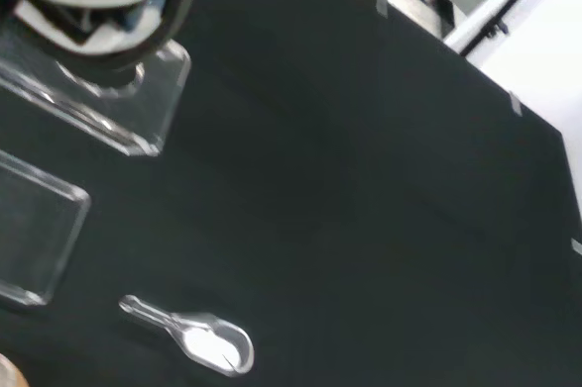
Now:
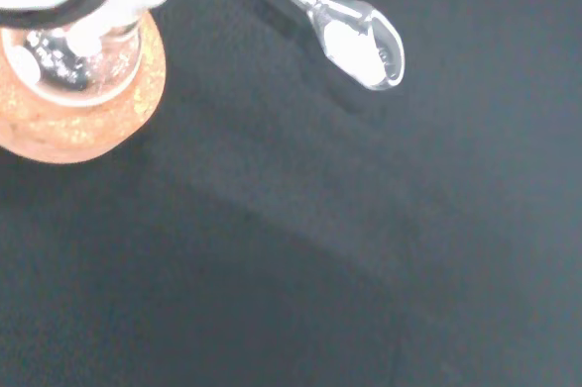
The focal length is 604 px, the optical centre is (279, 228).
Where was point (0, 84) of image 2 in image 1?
out of view
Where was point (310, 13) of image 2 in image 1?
[168, 329]
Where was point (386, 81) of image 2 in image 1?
[239, 367]
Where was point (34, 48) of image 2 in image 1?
out of view
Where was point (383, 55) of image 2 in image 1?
[234, 348]
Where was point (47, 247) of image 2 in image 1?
out of view
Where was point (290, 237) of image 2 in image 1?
out of view
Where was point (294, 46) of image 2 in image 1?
[159, 353]
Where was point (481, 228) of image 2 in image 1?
out of view
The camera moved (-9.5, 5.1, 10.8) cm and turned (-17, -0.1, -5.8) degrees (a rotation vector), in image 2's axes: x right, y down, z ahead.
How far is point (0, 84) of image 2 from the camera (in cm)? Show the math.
Same point in image 1: out of view, so can't triangulate
Depth ≈ 20.9 cm
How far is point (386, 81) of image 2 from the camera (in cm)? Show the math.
Same point in image 1: (239, 367)
Lens distortion: small
Without the rotation = (239, 367) rotated by (17, 0.1, 5.8) degrees = (236, 181)
Parallax in x = 236 − 386 = -150 px
Pixels from centre = 236 − 279 = -43 px
Depth = (focal length × move right − pixels from centre × move ahead) / parallax = (604 × (-9.5) − (-43) × 10.8) / (-150) = (-5738 − (-464.4)) / (-150) = -5273.6 / (-150) = 35.2 cm
